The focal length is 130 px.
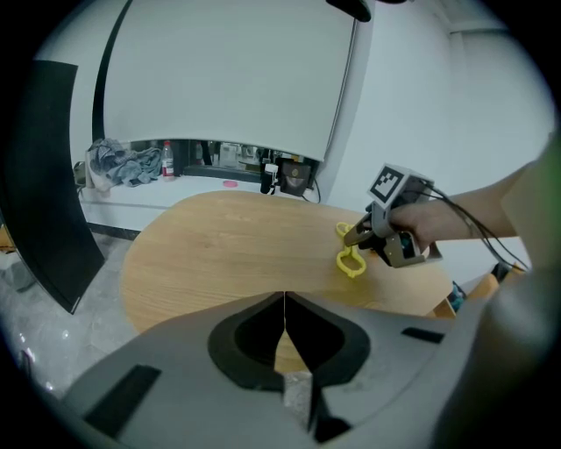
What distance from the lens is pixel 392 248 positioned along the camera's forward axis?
6.47 inches

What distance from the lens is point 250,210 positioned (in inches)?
14.00

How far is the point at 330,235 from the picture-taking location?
0.328 metres

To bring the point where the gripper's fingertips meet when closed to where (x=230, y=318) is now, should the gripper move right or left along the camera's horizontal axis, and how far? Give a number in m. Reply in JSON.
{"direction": "left", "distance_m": 0.036}

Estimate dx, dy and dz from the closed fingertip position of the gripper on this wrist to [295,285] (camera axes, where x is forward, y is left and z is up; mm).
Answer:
(70, -11, -33)

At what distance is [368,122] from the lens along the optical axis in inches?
19.43

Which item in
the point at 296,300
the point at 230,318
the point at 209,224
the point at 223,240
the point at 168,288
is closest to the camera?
the point at 230,318

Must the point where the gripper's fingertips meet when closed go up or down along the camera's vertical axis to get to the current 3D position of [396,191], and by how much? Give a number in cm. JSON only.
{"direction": "up", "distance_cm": 10.2}

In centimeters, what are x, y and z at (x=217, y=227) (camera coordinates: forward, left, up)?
(25.7, 13.3, -0.4)

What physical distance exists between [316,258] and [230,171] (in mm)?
825

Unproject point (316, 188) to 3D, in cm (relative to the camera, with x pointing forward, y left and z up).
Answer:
(82.3, -21.8, 24.3)

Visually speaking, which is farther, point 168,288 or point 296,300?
point 168,288

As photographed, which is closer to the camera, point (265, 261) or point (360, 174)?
point (265, 261)

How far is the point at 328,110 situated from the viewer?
55.6 centimetres

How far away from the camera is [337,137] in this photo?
24.21 inches

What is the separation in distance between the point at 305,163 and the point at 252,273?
749mm

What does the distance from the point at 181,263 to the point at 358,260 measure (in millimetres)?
328

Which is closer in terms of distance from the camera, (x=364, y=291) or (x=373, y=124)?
(x=364, y=291)

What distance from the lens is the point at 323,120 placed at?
583 mm

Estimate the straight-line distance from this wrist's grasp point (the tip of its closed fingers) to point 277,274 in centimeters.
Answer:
8.4

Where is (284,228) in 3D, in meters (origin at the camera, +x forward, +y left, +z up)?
(0.310, -0.005, -0.007)

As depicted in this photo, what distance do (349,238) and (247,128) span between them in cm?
70.1

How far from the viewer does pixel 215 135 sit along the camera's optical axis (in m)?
0.585

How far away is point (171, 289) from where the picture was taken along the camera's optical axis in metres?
0.126

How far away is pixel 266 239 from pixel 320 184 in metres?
0.651

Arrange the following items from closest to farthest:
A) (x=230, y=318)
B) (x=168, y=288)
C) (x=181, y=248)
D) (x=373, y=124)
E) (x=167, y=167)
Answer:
(x=230, y=318), (x=168, y=288), (x=181, y=248), (x=373, y=124), (x=167, y=167)

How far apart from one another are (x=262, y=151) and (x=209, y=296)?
0.845 metres
